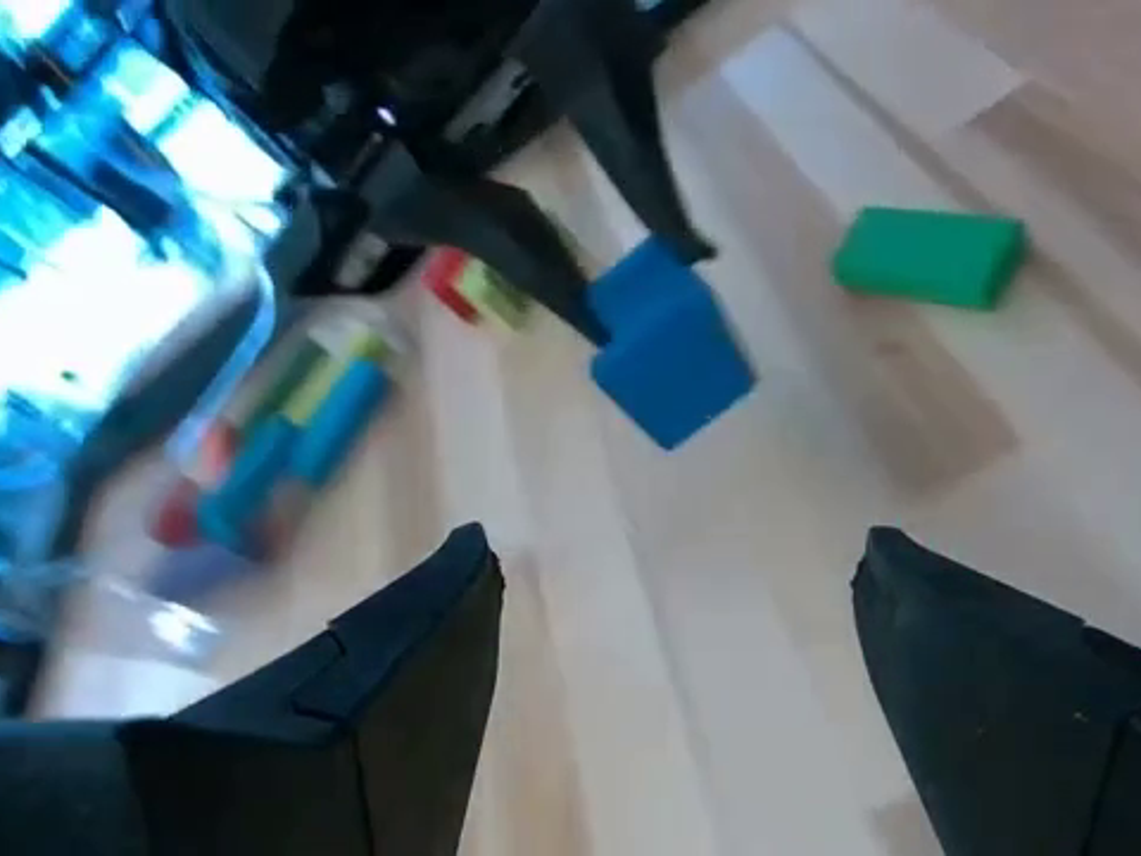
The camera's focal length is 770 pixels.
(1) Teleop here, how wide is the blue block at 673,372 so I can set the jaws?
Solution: 3.6 cm
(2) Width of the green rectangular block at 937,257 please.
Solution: 3.3 cm
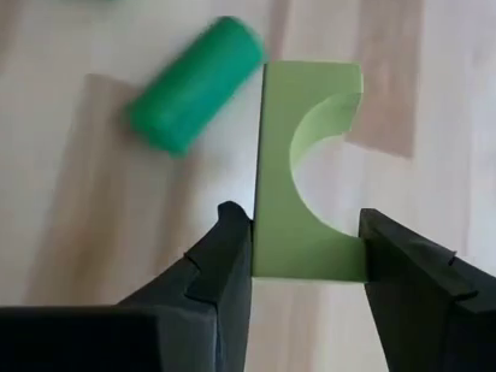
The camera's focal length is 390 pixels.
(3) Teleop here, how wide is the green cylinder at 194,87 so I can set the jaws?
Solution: 2.6 cm
